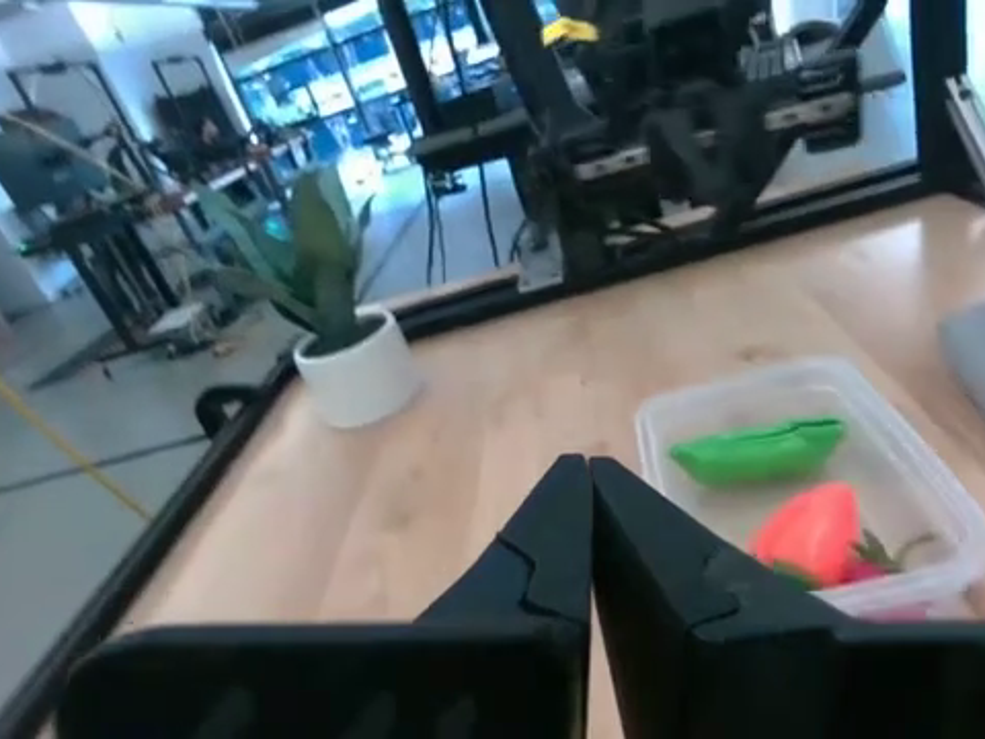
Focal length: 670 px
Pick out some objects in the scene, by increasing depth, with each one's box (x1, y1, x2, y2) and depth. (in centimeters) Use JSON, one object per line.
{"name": "red toy strawberry", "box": [747, 482, 860, 587], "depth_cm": 29.1}
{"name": "green toy pea pod", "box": [669, 417, 845, 487], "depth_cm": 35.8}
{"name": "potted plant", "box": [199, 166, 421, 429], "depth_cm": 56.6}

